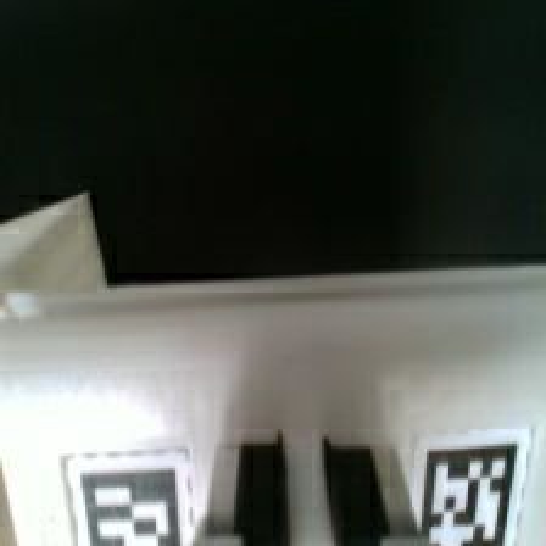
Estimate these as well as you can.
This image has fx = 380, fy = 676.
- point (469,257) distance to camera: 0.14 m.
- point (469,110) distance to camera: 0.13 m.
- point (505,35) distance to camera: 0.13 m.
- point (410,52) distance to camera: 0.13 m.
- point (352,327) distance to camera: 0.08 m.
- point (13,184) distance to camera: 0.13 m.
